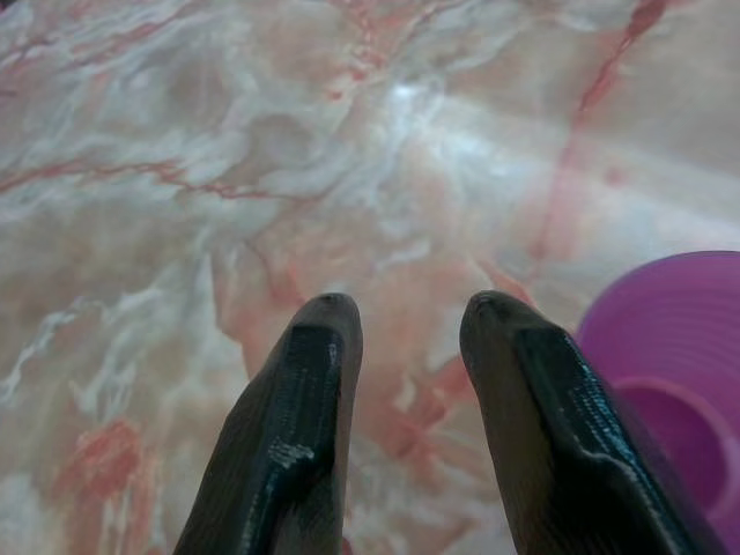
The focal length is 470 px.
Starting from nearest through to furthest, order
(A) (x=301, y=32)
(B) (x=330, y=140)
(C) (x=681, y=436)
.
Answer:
(C) (x=681, y=436), (B) (x=330, y=140), (A) (x=301, y=32)

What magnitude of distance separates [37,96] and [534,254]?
20.49 inches

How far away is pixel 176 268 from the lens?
0.295 metres

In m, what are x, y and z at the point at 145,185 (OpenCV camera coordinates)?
(-0.171, -0.067, 0.349)

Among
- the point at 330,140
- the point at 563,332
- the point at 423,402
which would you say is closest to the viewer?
the point at 563,332

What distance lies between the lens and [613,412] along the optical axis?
0.061 m

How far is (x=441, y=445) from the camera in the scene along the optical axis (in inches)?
7.81

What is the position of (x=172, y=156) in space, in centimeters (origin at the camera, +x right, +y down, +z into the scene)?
(-15.4, -9.0, 35.7)

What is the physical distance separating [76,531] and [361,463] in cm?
14.6

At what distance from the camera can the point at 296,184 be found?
0.993 ft

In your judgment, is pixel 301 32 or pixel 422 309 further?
pixel 301 32

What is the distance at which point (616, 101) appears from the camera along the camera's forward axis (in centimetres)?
26.5

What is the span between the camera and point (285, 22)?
41.1cm

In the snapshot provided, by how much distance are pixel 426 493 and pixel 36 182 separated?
405mm

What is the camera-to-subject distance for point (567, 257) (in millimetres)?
226

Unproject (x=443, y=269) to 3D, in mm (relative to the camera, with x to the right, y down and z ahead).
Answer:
(35, -3, 241)

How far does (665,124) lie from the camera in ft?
0.814

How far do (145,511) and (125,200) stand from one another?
8.73 inches

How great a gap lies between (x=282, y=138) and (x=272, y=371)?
11.35 inches

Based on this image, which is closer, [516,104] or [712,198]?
[712,198]

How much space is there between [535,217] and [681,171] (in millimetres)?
73

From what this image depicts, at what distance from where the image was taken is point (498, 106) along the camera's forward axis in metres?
0.288

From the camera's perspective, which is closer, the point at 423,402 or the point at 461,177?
the point at 423,402
